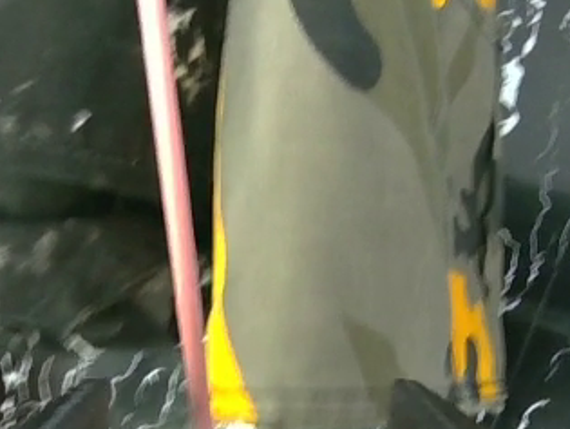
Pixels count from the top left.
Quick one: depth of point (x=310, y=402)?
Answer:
19.7 cm
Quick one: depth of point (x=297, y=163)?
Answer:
21.4 cm
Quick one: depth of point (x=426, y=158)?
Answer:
26.0 cm
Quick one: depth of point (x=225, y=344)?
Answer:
20.7 cm
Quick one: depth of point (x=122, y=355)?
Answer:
49.0 cm
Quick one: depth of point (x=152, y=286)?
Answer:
25.6 cm
